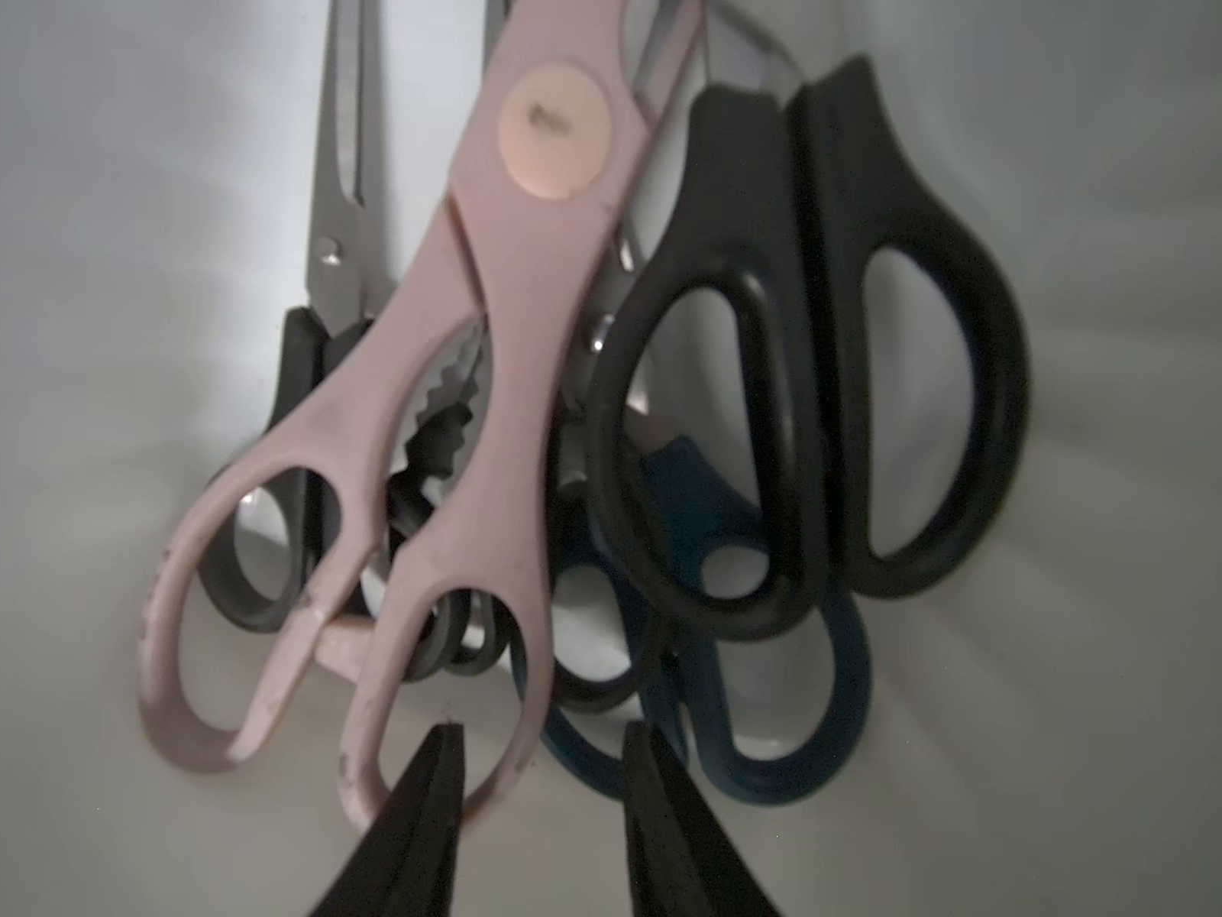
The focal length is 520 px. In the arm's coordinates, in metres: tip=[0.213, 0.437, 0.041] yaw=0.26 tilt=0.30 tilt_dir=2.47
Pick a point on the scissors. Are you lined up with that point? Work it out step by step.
Scissors: pixel (803, 196)
Where the gripper would land: (558, 698)
Gap right in the picture ~ 0.035 m
Gap up in the picture ~ 0.087 m
Picture right, in the arm's axes = (cos(yaw), sin(yaw)) = (cos(0.26), sin(0.26)) = (0.966, 0.257)
Picture up, in the arm's axes = (-sin(yaw), cos(yaw)) = (-0.257, 0.966)
Move = gap right * picture right + gap up * picture up = 0.035 * (0.966, 0.257) + 0.087 * (-0.257, 0.966) = (0.011, 0.093) m
New position = tip + move = (0.213, 0.437) + (0.011, 0.093) = (0.224, 0.530) m
Length of the move = sqrt(0.011**2 + 0.093**2) = 0.094 m
Lined up (within 0.02 m)? 0.094 >= 0.02, so no
